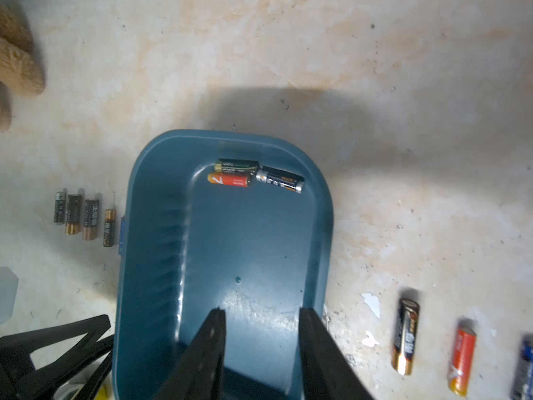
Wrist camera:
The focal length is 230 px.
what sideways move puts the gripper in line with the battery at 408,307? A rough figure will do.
0.11m right
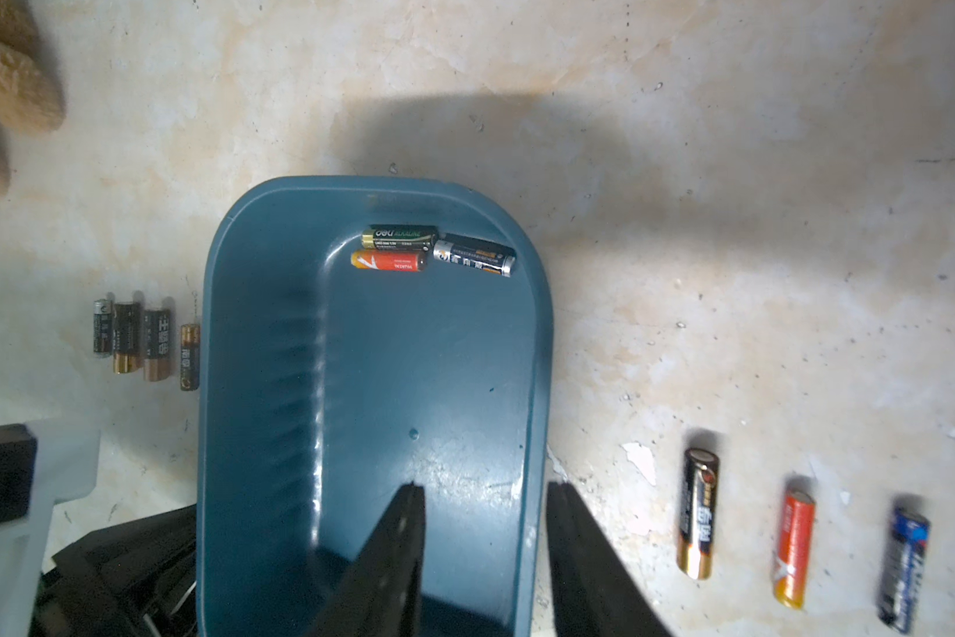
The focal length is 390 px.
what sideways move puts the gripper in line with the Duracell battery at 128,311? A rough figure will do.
0.26m left
